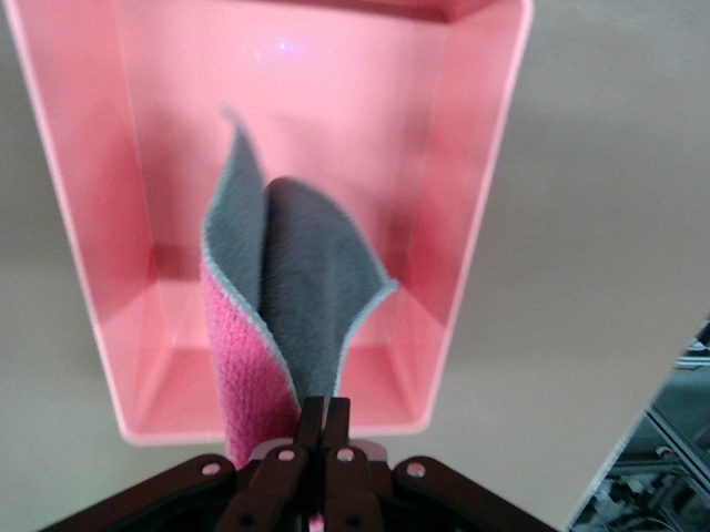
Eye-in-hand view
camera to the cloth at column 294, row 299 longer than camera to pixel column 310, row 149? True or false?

false

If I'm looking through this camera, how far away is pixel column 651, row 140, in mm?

367

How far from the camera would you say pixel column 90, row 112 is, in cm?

25.0

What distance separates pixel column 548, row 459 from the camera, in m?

0.583

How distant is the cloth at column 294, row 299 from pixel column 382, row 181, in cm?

18.9

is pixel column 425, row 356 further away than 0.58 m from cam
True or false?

false

